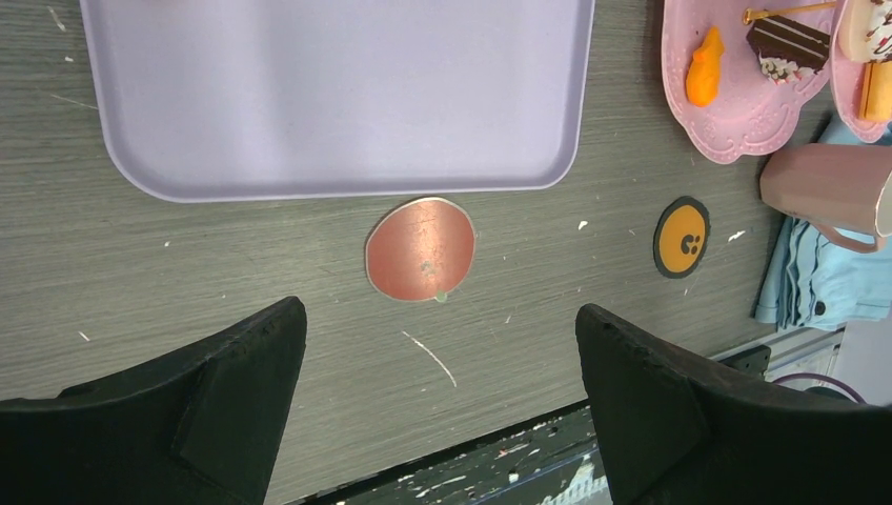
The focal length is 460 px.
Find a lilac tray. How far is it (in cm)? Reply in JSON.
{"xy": [274, 99], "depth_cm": 26.5}
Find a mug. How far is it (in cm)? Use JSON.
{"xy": [825, 184], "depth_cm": 43.2}
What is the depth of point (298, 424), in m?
0.33
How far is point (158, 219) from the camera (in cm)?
25.8
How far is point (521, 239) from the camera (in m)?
0.38
